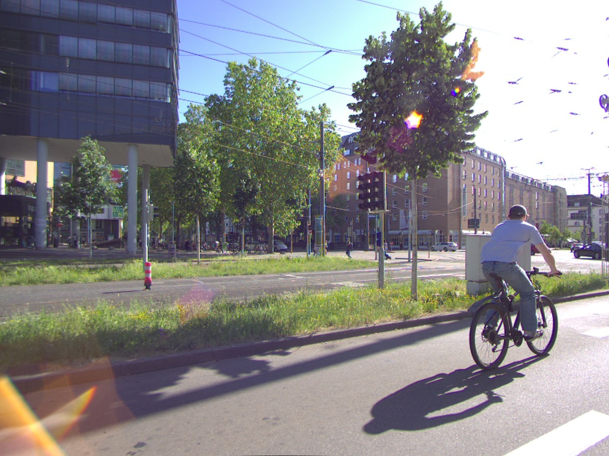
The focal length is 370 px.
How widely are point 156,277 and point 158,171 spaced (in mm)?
46218

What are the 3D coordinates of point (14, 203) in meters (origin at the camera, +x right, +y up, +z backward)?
(-26.15, 2.13, -32.56)

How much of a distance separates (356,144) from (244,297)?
4606 millimetres

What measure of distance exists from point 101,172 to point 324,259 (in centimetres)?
1664

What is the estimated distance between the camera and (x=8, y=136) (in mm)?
31636

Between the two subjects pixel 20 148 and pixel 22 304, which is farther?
pixel 20 148

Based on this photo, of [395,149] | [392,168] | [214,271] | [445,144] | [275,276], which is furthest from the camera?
[214,271]

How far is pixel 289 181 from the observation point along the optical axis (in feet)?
153

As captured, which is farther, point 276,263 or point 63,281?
point 276,263

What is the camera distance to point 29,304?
8425mm

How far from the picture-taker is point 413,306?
6709mm

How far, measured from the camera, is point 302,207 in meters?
45.2

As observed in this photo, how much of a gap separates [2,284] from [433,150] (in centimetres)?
1335

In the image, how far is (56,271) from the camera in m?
13.9

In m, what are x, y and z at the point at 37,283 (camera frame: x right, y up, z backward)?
(-8.90, -1.78, -12.05)

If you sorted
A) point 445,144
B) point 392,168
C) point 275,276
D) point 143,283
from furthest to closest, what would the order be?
point 275,276
point 143,283
point 392,168
point 445,144

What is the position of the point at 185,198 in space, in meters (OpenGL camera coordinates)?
(-6.09, 1.45, -18.83)

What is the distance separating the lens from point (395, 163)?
27.7 ft

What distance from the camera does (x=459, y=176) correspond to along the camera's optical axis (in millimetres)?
79614

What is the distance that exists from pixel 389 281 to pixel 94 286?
945cm

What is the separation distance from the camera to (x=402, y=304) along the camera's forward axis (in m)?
6.72

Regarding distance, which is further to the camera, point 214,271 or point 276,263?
point 276,263

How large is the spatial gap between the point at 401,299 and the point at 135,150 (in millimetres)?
32675
